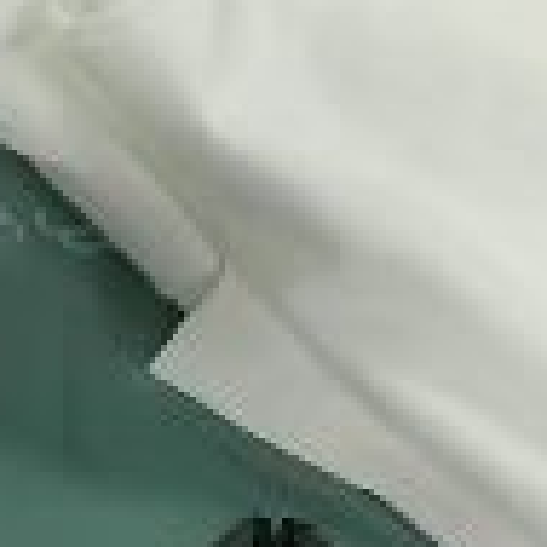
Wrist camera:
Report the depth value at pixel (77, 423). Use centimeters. 32.5
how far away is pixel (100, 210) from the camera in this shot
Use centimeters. 33.7
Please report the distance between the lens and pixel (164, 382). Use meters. 0.342
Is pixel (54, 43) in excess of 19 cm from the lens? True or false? True
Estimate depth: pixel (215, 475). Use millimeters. 346
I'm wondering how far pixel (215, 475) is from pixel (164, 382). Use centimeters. 2.7
